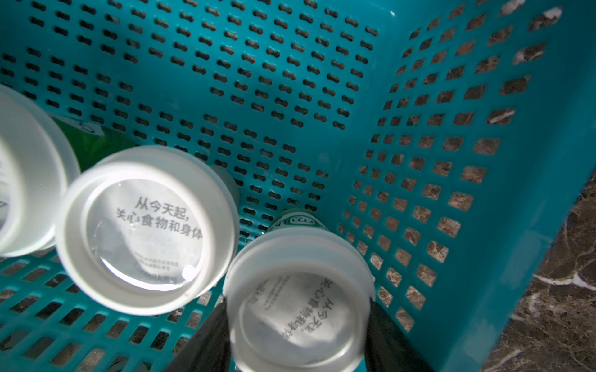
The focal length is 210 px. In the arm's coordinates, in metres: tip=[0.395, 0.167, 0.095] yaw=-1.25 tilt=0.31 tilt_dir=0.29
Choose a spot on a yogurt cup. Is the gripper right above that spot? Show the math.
Yogurt cup: pixel (299, 287)
Going straight down, the gripper lands at: (296, 310)
Gap right in the image ≈ 0.001 m
Gap up in the image ≈ 0.012 m
Image right, in the arm's axes = (cos(yaw), sin(yaw)) = (cos(-1.25), sin(-1.25)) = (0.315, -0.949)
Image up, in the arm's axes = (-sin(yaw), cos(yaw)) = (0.949, 0.315)
Move = gap right × image right + gap up × image up = 0.001 × (0.315, -0.949) + 0.012 × (0.949, 0.315) = (0.012, 0.003) m
Target = tip + move = (0.395, 0.167) + (0.012, 0.003) = (0.407, 0.170) m
Distance to move = √(0.012² + 0.003²) = 0.012 m
Lined up (within 0.02 m)? 0.012 < 0.02, so yes
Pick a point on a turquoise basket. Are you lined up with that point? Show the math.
Turquoise basket: pixel (406, 118)
Going straight down, the gripper lands at: (296, 310)
Gap right in the image ≈ 0.062 m
Gap up in the image ≈ 0.086 m
Image right, in the arm's axes = (cos(yaw), sin(yaw)) = (cos(-1.25), sin(-1.25)) = (0.315, -0.949)
Image up, in the arm's axes = (-sin(yaw), cos(yaw)) = (0.949, 0.315)
Move = gap right × image right + gap up × image up = 0.062 × (0.315, -0.949) + 0.086 × (0.949, 0.315) = (0.101, -0.032) m
Target = tip + move = (0.395, 0.167) + (0.101, -0.032) = (0.496, 0.135) m
Distance to move = √(0.101² + (-0.032)²) = 0.106 m
Lined up (within 0.02 m)? 0.106 ≥ 0.02, so no
